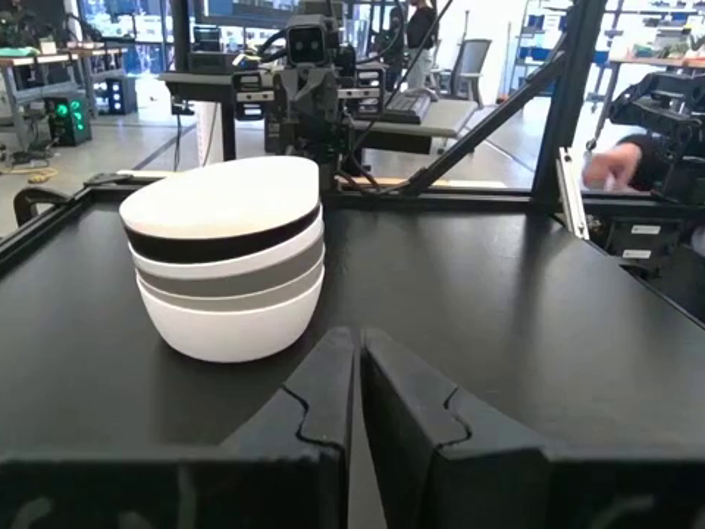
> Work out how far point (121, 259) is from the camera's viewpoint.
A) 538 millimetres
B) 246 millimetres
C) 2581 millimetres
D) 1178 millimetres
A)
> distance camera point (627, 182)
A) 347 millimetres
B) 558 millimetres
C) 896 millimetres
C)
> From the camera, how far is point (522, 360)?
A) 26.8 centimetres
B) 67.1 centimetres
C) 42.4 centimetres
C)
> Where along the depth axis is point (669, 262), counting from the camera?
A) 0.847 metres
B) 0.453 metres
A)
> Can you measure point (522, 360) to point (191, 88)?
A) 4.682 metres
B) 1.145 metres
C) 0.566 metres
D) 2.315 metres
B)
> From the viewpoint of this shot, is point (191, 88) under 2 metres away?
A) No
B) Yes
B)
